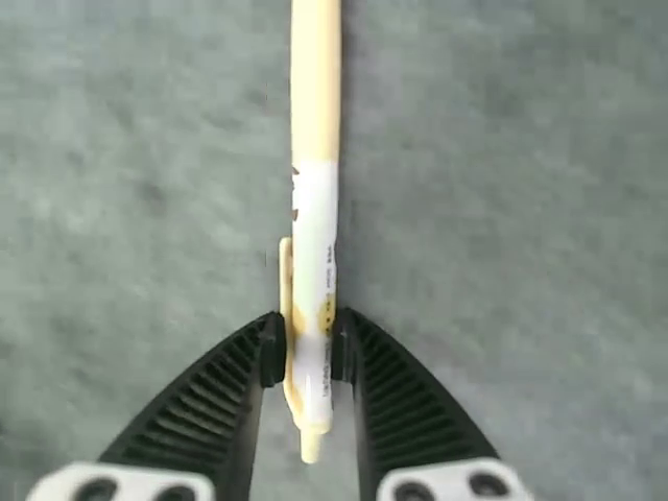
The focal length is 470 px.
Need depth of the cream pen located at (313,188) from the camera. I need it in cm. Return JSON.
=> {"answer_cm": 11.4}
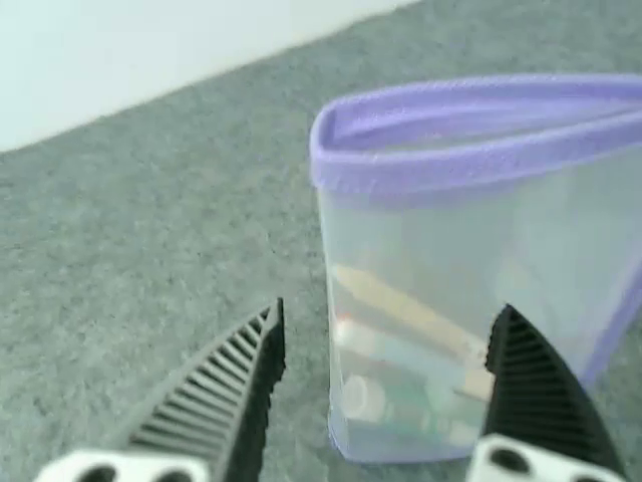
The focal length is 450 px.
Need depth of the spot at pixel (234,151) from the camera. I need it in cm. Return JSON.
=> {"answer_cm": 42.0}
